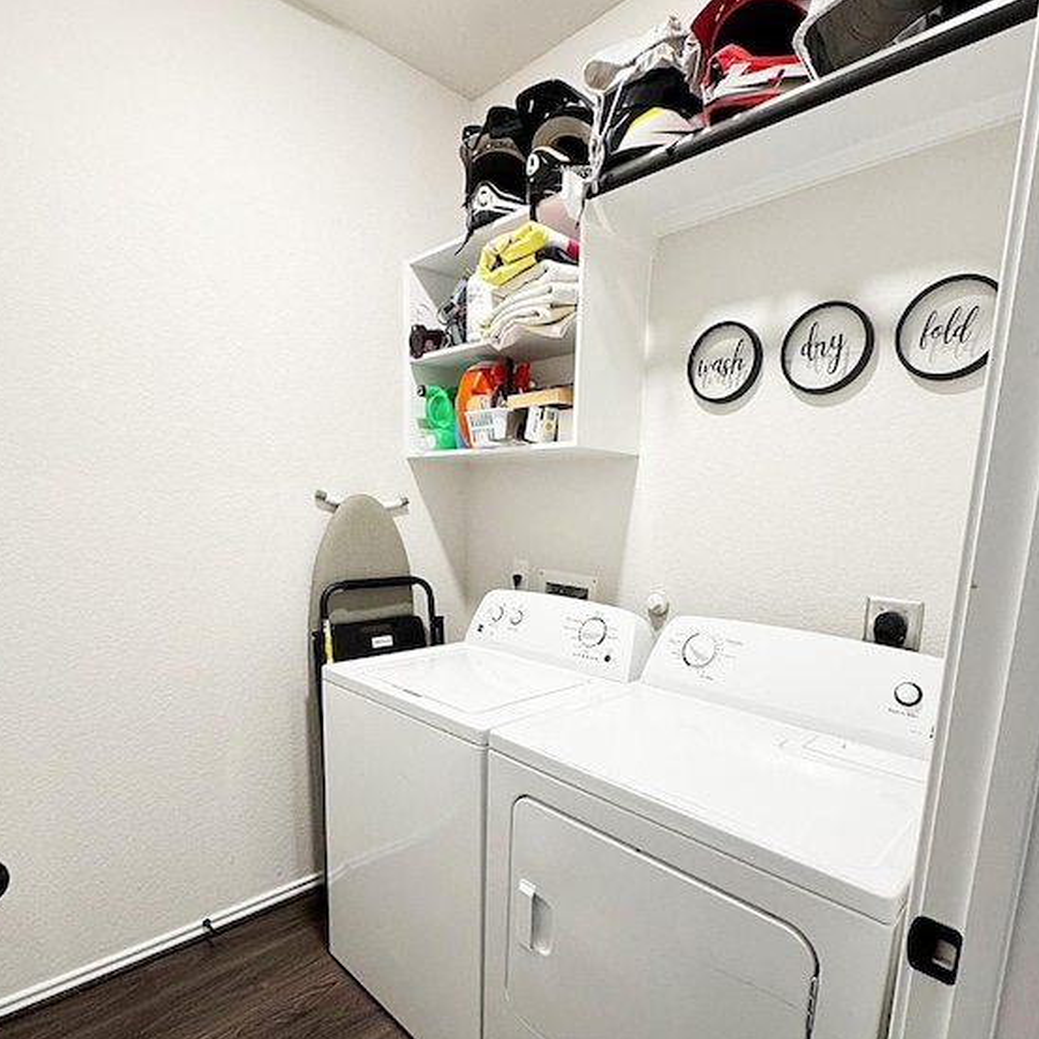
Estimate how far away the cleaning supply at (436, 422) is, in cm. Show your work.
Edge pixels: (435, 386), (441, 450)
Physical size ~ 22.5 cm
Apparent size = sqrt((441 - 435)**2 + (450 - 386)**2) = 64 px
Focal length ~ 660 px
Depth = focal length * physical size / apparent size = 660 * 22.5 / 64 = 232.0 cm
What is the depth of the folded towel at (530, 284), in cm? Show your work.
Edge pixels: (493, 296), (578, 266)
Physical size ~ 24.0 cm
Apparent size = sqrt((578 - 493)**2 + (296 - 266)**2) = 90 px
Depth = focal length * physical size / apparent size = 660 * 24.0 / 90 = 176.0 cm
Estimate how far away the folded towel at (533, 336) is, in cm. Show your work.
Edge pixels: (489, 342), (575, 329)
Physical size ~ 24.0 cm
Apparent size = sqrt((575 - 489)**2 + (342 - 329)**2) = 87 px
Depth = focal length * physical size / apparent size = 660 * 24.0 / 87 = 182.1 cm
